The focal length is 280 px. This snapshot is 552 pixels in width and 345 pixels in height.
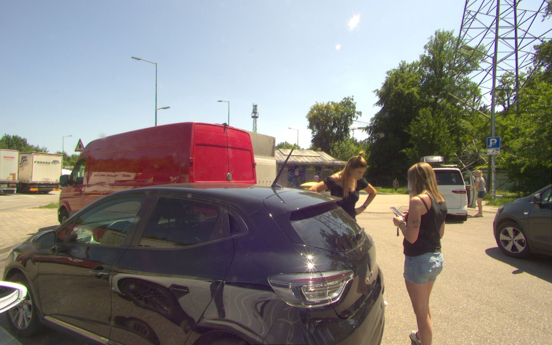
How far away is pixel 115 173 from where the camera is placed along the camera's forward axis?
6.37 m

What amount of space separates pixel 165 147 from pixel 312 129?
6477 centimetres

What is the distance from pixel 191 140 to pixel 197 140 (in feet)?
0.33

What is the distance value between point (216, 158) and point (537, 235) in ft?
18.9

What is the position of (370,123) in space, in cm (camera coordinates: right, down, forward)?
(1770, -975, 5287)

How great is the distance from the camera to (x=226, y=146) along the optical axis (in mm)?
5508

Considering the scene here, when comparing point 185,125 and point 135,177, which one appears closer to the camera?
point 185,125

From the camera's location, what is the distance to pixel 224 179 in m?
5.40

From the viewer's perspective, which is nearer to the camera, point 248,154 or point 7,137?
point 248,154

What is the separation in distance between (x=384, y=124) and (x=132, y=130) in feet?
158

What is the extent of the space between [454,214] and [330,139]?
64041 mm

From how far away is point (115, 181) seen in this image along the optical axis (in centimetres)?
635

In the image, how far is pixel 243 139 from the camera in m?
5.97

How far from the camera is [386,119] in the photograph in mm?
55105

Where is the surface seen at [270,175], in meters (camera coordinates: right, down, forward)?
(-0.21, -0.07, 9.30)

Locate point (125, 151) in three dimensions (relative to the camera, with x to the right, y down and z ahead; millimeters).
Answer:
(-3268, -553, 6127)

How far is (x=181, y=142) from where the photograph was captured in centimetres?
505

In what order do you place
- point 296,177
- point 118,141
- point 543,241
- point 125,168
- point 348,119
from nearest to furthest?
point 543,241 → point 125,168 → point 118,141 → point 296,177 → point 348,119

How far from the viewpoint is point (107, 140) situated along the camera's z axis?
22.4ft

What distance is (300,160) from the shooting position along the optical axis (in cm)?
2812

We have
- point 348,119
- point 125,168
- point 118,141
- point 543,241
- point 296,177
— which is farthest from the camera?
point 348,119

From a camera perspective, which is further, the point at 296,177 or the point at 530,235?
the point at 296,177

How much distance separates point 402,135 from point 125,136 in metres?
53.0
